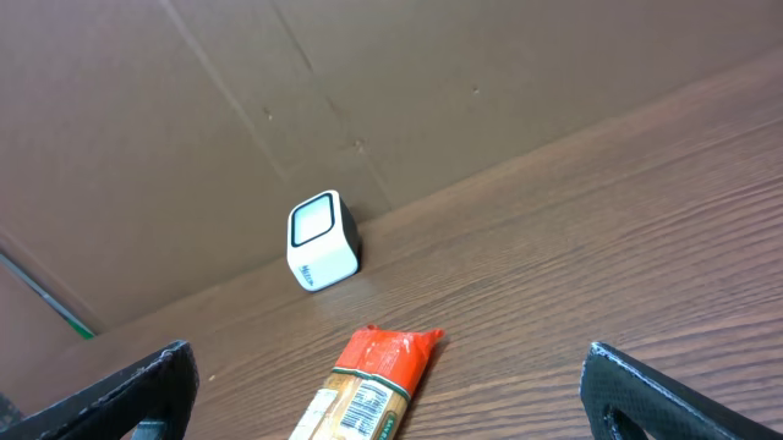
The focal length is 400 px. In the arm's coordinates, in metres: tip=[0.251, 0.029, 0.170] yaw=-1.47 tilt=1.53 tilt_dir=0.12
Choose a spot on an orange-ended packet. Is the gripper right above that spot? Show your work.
Orange-ended packet: pixel (357, 407)
Going straight down, the gripper lands: below the picture
Offset right in the picture ≈ -0.108 m
Offset up in the picture ≈ 0.128 m
Picture right, in the arm's axes = (cos(yaw), sin(yaw)) = (cos(-1.47), sin(-1.47)) = (0.101, -0.995)
Picture up, in the arm's axes = (-sin(yaw), cos(yaw)) = (0.995, 0.101)
Move = offset right · picture right + offset up · picture up = -0.108 · (0.101, -0.995) + 0.128 · (0.995, 0.101) = (0.116, 0.120) m
New position = tip + move = (0.251, 0.029) + (0.116, 0.120) = (0.367, 0.149) m
Distance to move = √(0.116² + 0.120²) = 0.167 m
Lined up (within 0.02 m)? 0.167 ≥ 0.02, so no
